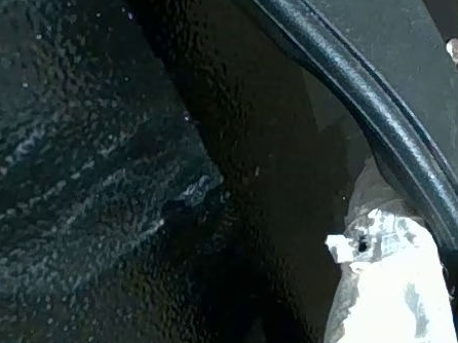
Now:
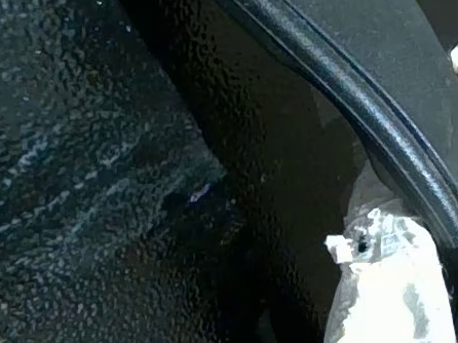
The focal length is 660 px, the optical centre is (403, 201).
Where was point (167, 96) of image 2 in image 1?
moved
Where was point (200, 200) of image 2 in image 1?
moved
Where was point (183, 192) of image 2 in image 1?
moved
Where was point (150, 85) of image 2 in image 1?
moved
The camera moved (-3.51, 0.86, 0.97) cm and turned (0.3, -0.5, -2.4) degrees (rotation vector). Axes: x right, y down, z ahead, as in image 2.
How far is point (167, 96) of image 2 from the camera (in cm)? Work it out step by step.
Same point in image 1: it moved, so can't triangulate
Estimated depth ≈ 11.4 cm
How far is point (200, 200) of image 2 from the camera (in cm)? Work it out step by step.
Same point in image 1: it moved, so can't triangulate
Estimated depth ≈ 12.4 cm
